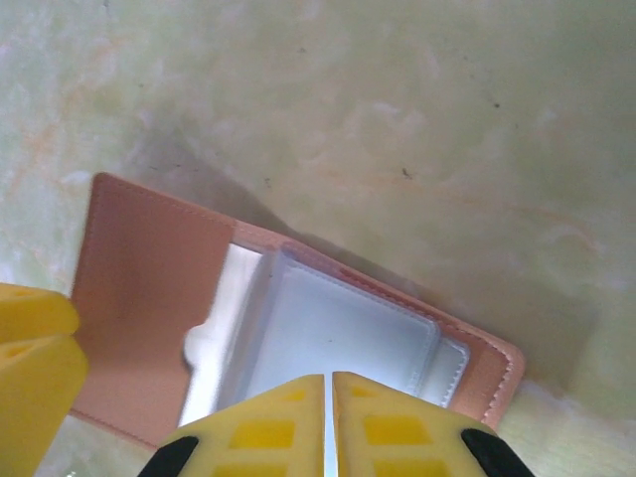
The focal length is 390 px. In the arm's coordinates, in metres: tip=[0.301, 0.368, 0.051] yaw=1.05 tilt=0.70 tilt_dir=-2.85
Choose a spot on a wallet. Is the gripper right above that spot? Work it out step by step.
Wallet: pixel (206, 308)
Spot straight below the gripper: (380, 357)
Gap right in the picture ~ -0.068 m
Gap up in the picture ~ 0.013 m
Picture right, in the arm's axes = (cos(yaw), sin(yaw)) = (cos(1.05), sin(1.05)) = (0.498, 0.867)
Picture up, in the arm's axes = (-sin(yaw), cos(yaw)) = (-0.867, 0.498)
Move = gap right * picture right + gap up * picture up = -0.068 * (0.498, 0.867) + 0.013 * (-0.867, 0.498) = (-0.045, -0.052) m
Goal = tip + move = (0.301, 0.368) + (-0.045, -0.052) = (0.256, 0.316) m
Length of the move = sqrt((-0.045)**2 + (-0.052)**2) = 0.069 m
Lined up (within 0.02 m)? 0.069 >= 0.02, so no
